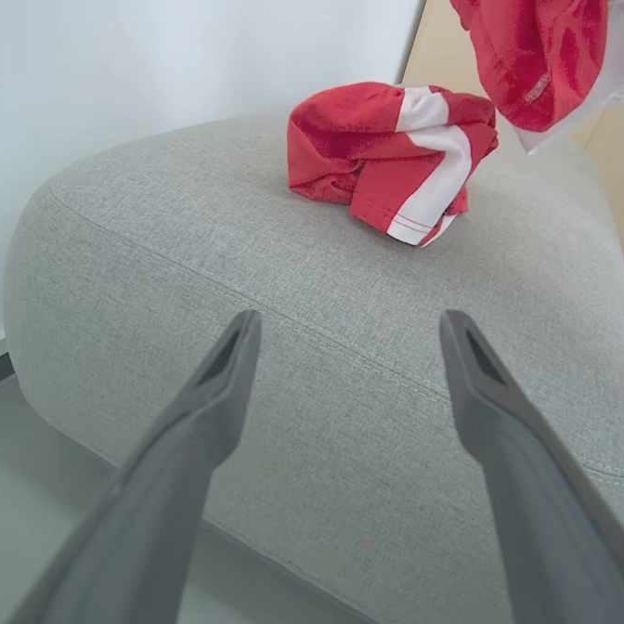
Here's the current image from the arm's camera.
Find the true width of the clothing at pixel (388, 144). I need it in meters. Just the number.
0.132
